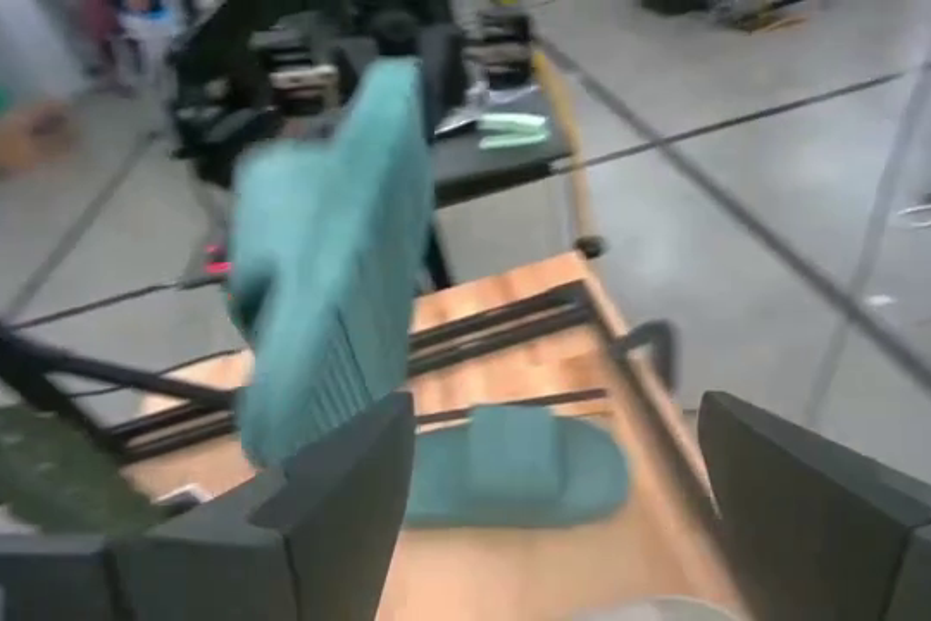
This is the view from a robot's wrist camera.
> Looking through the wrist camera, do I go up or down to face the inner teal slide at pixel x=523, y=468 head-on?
down
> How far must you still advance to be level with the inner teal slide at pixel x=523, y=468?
about 28.5cm
